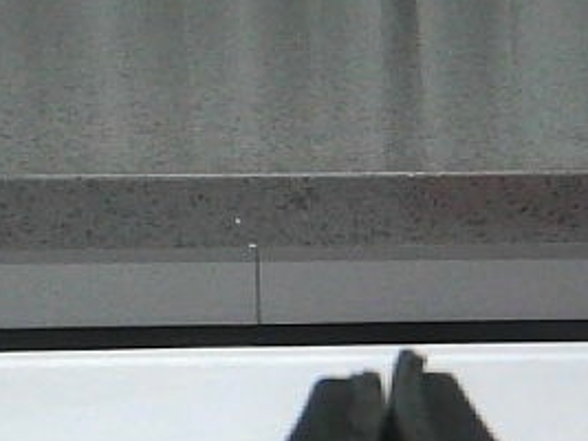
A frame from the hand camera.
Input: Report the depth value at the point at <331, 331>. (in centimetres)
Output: 58.9
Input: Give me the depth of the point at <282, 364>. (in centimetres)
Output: 56.1
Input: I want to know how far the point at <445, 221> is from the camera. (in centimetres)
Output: 54.5
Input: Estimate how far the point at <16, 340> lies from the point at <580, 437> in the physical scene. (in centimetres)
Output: 30.2
